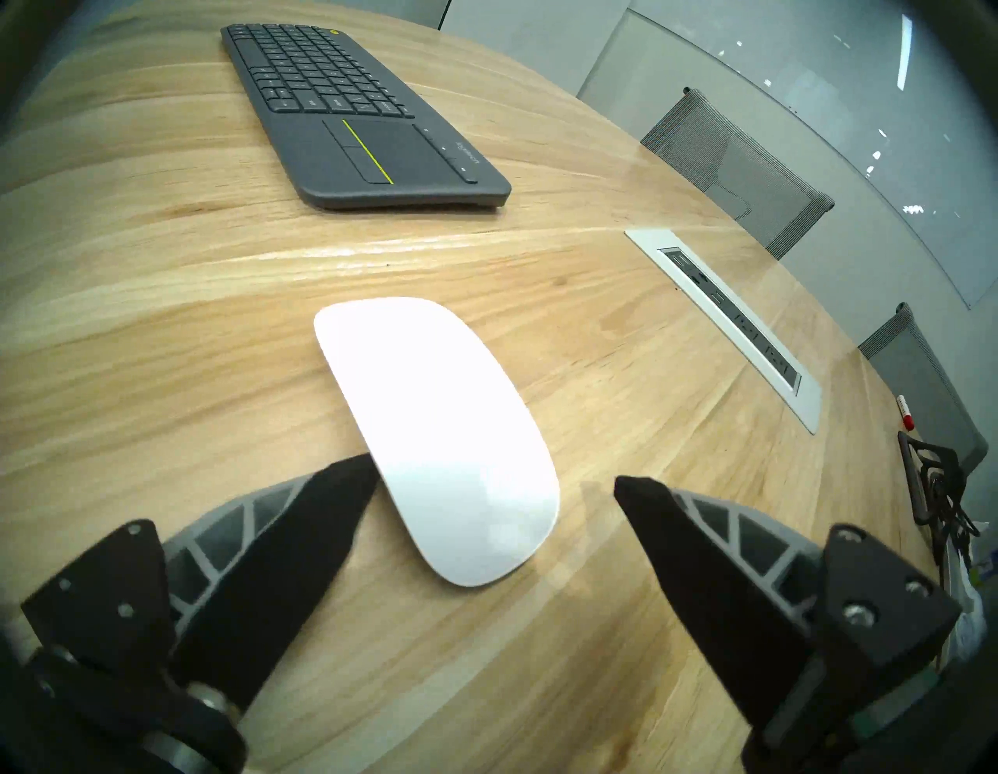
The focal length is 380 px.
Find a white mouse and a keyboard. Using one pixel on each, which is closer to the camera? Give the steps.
White mouse: pixel (452, 436), depth ~ 11.7 cm
Keyboard: pixel (355, 138), depth ~ 21.2 cm
Compare the depths: 11.7 < 21.2
Closer to the camera: white mouse
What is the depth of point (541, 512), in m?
0.121
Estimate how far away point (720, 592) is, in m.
0.066
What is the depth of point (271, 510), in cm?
7.7
